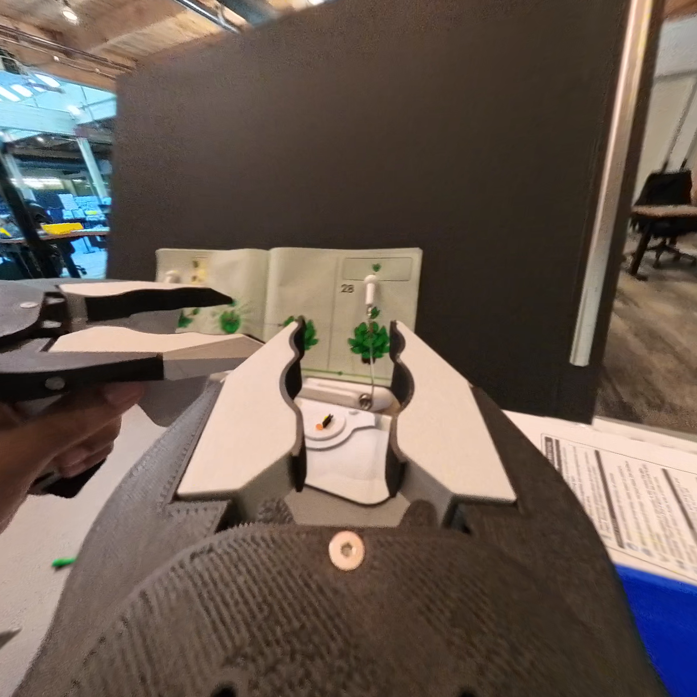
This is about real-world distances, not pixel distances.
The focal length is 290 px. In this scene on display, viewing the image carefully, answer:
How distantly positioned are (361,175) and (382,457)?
0.28m

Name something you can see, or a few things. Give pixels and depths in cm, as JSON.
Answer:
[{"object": "booklet", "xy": [301, 286], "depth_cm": 23.9}, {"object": "table", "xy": [45, 584], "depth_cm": 24.4}, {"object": "dark wall", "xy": [377, 151], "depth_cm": 21.5}, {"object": "printed paper sheet", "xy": [622, 501], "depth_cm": 28.0}, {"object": "white tray", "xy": [339, 467], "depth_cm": 32.9}]

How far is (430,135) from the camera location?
203 mm

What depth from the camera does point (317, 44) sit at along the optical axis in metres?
0.22

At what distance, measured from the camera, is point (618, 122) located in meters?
0.17

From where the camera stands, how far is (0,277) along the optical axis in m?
3.62

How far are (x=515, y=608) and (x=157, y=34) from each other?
296.29 inches

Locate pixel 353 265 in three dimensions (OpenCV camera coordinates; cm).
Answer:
(0.4, -6.5, 22.7)

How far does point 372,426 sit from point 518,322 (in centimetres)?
23.9

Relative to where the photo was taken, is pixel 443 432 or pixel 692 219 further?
pixel 692 219

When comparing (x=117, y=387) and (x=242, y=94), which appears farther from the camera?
(x=242, y=94)

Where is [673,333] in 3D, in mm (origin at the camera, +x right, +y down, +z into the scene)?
(2194, -104, 1974)

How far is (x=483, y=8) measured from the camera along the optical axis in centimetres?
18.7

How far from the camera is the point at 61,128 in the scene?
15.741 feet

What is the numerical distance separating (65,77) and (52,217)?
245.4 cm

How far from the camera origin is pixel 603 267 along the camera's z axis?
176 millimetres

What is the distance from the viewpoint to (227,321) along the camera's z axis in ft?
0.86

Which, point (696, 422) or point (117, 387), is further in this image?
point (696, 422)
